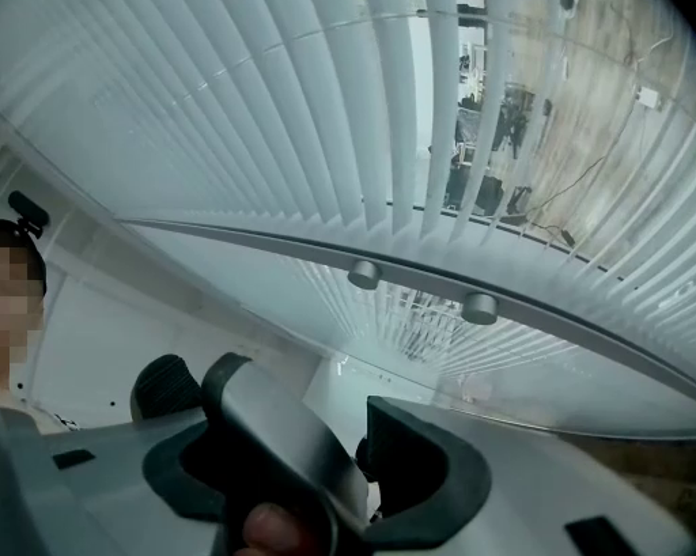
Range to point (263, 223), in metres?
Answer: 0.260 m.
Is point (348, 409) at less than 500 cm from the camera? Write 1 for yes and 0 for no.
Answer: 1
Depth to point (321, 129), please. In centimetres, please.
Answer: 13.6 cm.
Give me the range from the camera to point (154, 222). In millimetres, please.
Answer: 378 mm.
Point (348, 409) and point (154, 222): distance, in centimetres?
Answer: 308.3 cm.
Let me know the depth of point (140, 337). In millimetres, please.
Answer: 1467 mm.
